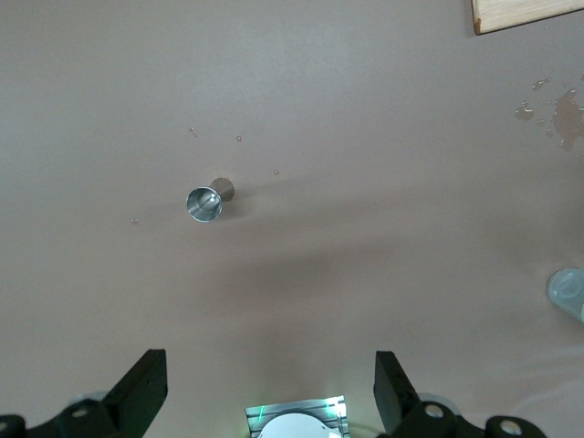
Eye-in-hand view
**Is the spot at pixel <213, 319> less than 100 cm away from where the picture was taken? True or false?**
true

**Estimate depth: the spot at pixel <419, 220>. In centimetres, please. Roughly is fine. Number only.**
60

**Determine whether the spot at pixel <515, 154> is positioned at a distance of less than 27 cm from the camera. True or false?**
false

